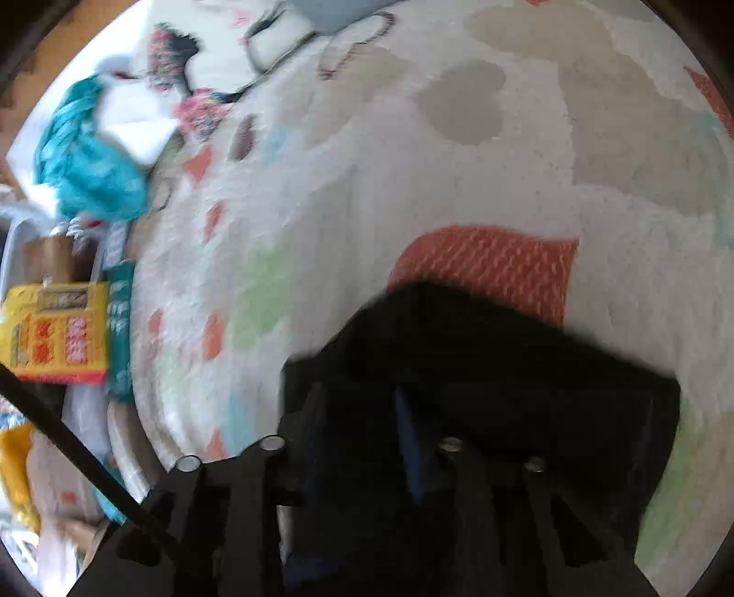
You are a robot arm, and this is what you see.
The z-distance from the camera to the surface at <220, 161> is three hundred sixty millimetres.
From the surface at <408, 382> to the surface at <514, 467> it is fifty-eight millimetres.
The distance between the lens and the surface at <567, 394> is eighty millimetres.
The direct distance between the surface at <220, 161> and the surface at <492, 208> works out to four hundred twenty-seven millimetres.
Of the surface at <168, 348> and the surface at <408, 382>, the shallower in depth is the surface at <408, 382>.
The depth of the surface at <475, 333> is one hundred eight millimetres.
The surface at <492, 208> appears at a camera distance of one hundred thirteen millimetres.
